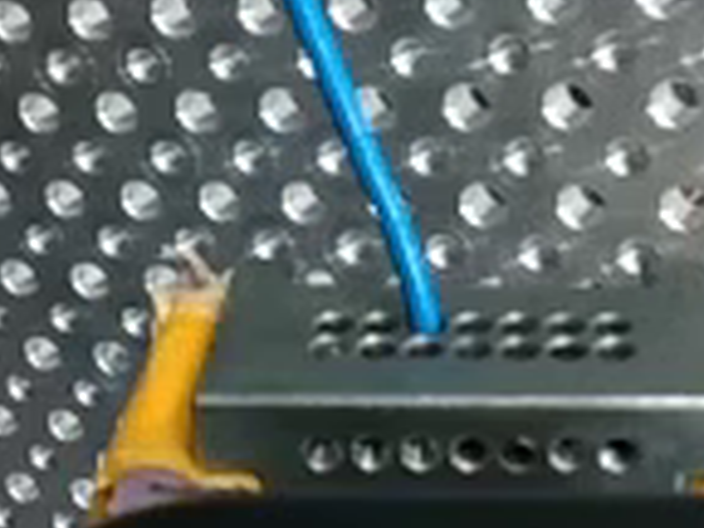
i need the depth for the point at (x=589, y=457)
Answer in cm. roughly 11.7 cm
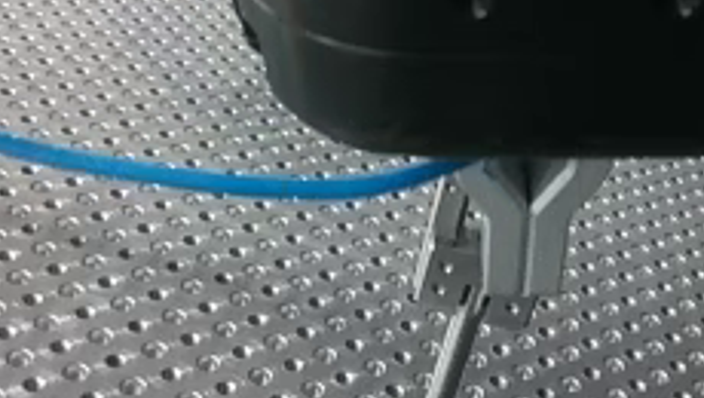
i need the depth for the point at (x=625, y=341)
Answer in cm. roughly 40.4 cm
